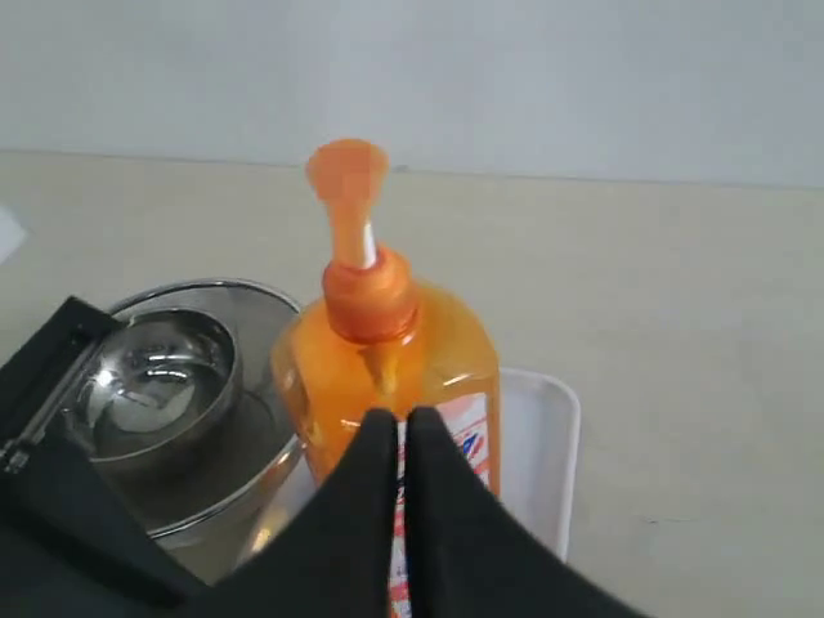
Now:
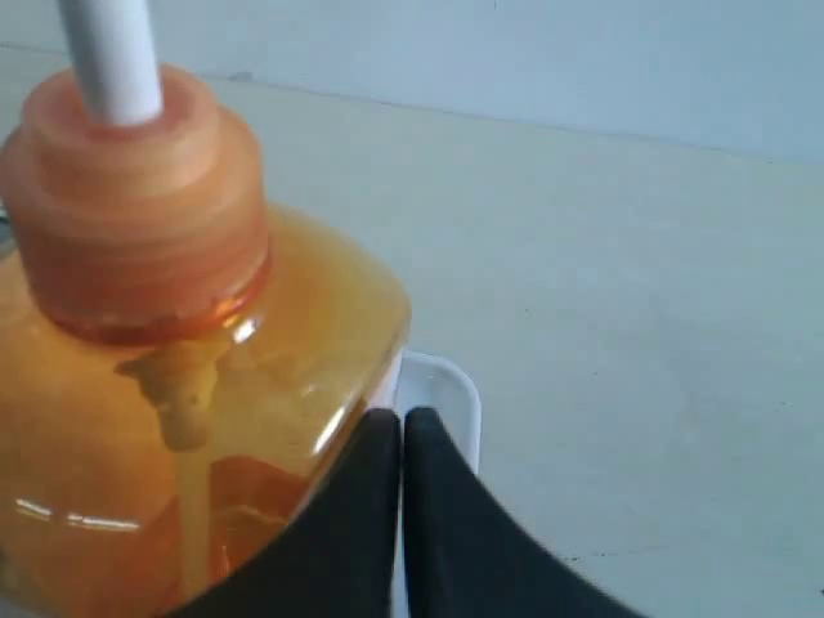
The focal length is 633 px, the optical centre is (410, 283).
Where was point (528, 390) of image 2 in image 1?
[619, 398]
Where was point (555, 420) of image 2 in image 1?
[640, 420]
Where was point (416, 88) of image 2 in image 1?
[534, 161]
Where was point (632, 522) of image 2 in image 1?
[697, 495]
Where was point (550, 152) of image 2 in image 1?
[653, 203]
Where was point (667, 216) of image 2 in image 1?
[760, 252]
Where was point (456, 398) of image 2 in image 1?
[559, 403]
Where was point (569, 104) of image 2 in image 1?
[668, 161]
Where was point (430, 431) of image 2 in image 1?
on the gripper
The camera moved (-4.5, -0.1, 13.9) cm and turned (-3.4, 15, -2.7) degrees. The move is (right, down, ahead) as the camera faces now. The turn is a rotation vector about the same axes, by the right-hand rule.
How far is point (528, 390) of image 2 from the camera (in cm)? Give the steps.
In image 1: (619, 398)
Lens distortion: small
Corrected for the turn = (619, 398) rotated by (3.4, -15, 2.7) degrees = (441, 360)
Shift in x = 441 - 528 = -87 px
Pixels from centre = 441 - 410 = 31 px
Depth = (focal length × move right - pixels from centre × move ahead) / shift = (633 × (-4.5) - 31 × 13.9) / (-87) = (-2848.5 - 430.9) / (-87) = -3279.4 / (-87) = 37.7 cm
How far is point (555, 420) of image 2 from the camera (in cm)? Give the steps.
In image 1: (640, 420)
Lens distortion: small
Corrected for the turn = (640, 420) rotated by (3.4, -15, 2.7) degrees = (458, 381)
Shift in x = 458 - 555 = -97 px
Pixels from centre = 458 - 410 = 48 px
Depth = (focal length × move right - pixels from centre × move ahead) / shift = (633 × (-4.5) - 48 × 13.9) / (-97) = (-2848.5 - 667.2) / (-97) = -3515.7 / (-97) = 36.2 cm
